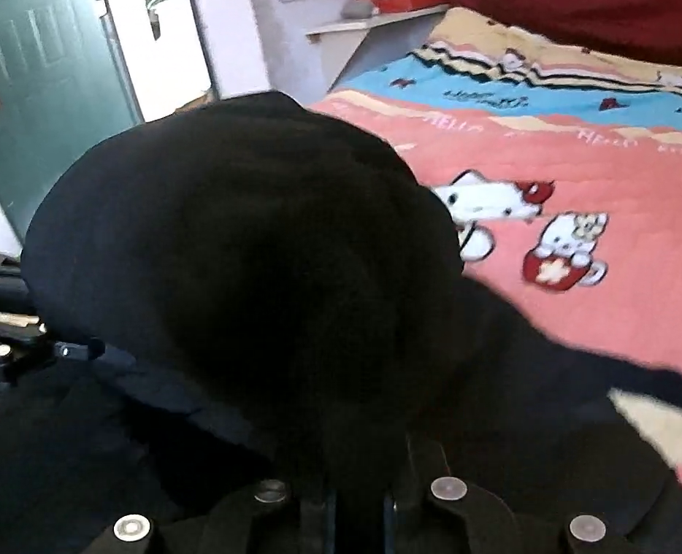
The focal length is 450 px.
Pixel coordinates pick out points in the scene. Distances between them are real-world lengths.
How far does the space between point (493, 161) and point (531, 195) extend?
109 mm

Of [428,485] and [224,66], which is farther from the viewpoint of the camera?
[224,66]

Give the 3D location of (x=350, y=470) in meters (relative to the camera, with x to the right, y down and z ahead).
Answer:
(0.002, 0.040, 0.087)

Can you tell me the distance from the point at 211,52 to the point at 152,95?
944 mm

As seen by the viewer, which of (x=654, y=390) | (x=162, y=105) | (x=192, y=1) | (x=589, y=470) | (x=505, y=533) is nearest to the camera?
(x=505, y=533)

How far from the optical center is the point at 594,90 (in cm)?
80.3

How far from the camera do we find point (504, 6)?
3.672 feet

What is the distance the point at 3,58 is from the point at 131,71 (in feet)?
2.09

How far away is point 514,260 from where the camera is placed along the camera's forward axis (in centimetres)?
42.9

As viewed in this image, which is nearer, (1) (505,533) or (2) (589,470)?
(1) (505,533)

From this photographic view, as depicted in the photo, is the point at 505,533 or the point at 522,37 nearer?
the point at 505,533

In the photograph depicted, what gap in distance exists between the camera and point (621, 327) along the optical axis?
329mm

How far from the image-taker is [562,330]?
0.35m

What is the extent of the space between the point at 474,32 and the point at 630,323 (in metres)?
1.13

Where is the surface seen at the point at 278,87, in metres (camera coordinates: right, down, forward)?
(-0.185, -0.553, 1.232)

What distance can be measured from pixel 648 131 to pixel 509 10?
754 millimetres

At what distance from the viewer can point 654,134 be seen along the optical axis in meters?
0.59

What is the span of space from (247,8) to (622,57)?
3.474ft

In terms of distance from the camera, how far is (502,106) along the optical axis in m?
0.79

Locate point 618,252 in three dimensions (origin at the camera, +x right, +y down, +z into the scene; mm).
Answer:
(281, -27, 397)

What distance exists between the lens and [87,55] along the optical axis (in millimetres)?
1515

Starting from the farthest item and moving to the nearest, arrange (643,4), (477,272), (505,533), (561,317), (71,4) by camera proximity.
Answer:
1. (71,4)
2. (643,4)
3. (477,272)
4. (561,317)
5. (505,533)

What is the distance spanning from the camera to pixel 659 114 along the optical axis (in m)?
0.65
